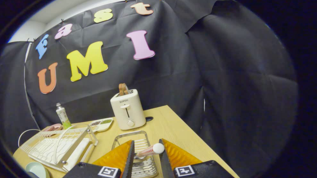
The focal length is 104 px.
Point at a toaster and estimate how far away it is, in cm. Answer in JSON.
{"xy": [128, 110], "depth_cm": 41.1}
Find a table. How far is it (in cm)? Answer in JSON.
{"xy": [169, 123], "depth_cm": 40.6}
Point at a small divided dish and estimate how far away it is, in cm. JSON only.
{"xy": [101, 124], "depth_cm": 54.3}
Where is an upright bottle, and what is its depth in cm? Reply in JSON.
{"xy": [63, 116], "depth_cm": 46.0}
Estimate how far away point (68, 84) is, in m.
0.675
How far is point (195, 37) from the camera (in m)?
0.579
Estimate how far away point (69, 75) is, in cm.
66.2
